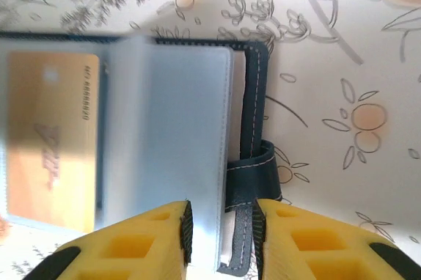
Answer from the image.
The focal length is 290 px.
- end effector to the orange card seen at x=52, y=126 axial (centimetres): 5.2
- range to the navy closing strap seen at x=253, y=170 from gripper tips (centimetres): 2.8
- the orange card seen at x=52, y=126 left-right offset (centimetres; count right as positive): -8.2
